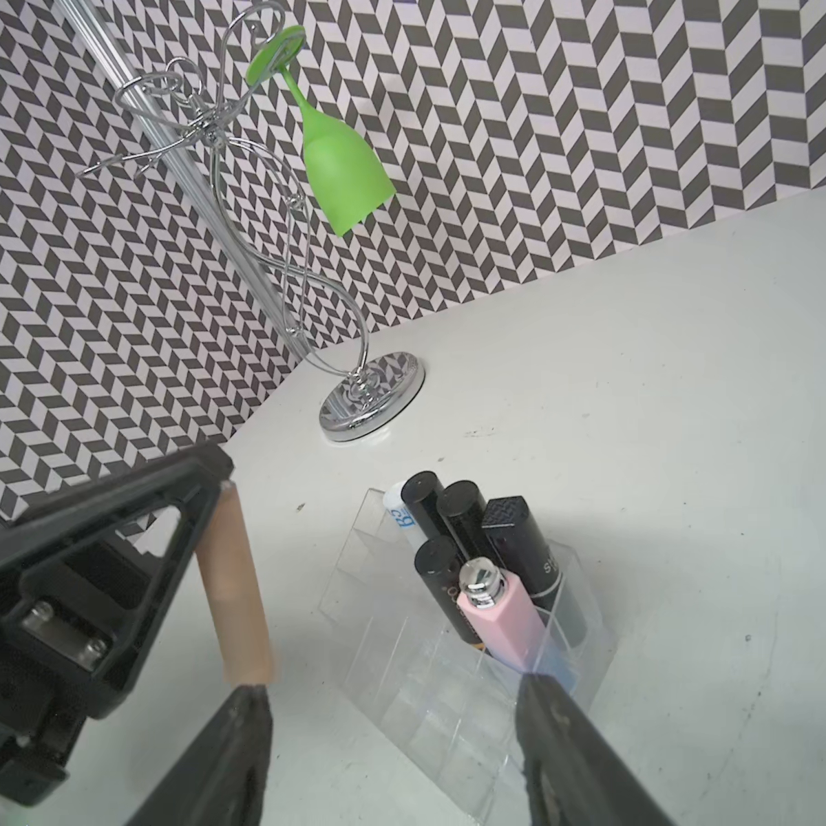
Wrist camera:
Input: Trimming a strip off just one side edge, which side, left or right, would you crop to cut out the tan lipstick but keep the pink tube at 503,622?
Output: Left.
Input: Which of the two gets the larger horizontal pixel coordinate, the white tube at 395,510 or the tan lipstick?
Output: The white tube.
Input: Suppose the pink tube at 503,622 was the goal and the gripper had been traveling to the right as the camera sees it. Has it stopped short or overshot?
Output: Stopped short.
